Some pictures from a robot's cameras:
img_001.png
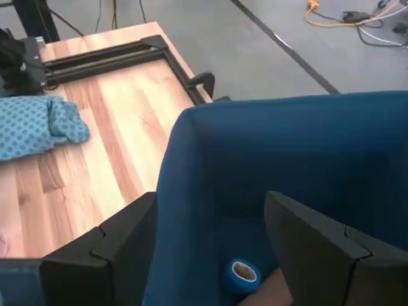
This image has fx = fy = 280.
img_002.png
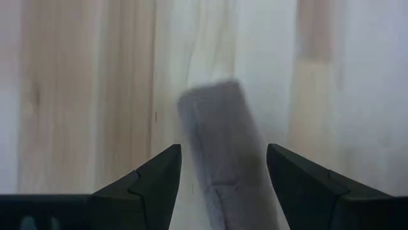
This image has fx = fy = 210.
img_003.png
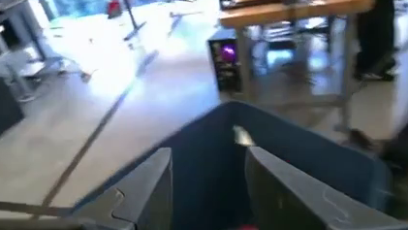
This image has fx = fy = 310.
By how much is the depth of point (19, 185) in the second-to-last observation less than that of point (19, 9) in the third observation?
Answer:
378 cm
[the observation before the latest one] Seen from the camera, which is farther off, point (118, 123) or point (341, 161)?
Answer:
point (341, 161)
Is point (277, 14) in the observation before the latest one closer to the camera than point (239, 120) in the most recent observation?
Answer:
yes
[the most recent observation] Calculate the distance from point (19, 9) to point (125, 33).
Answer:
~151 cm
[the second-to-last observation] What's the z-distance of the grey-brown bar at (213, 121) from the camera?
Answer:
~13 cm
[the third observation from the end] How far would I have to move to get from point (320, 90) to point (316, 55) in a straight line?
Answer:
~42 cm
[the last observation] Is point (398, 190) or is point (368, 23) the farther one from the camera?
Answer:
point (368, 23)
